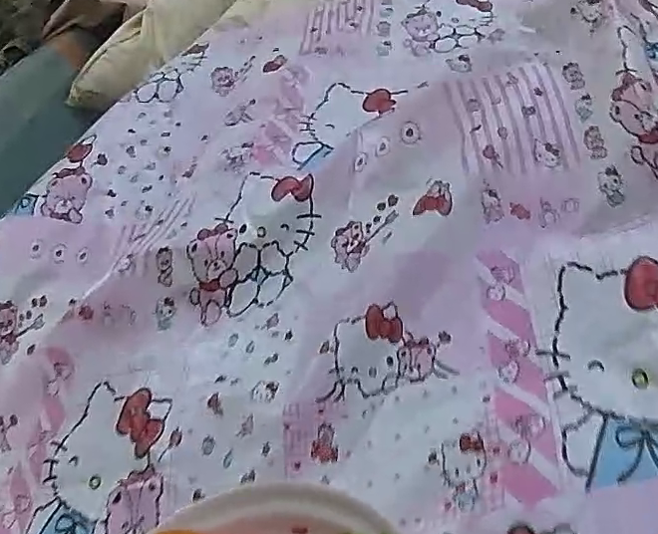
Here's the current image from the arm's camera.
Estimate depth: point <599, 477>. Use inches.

9.2 inches

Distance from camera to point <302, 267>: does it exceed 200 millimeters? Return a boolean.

True

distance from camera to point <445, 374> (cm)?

31.8 centimeters

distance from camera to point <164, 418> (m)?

0.372 meters

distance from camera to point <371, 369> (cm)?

33.7 centimeters

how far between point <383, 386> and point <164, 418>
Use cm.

14.4 centimeters

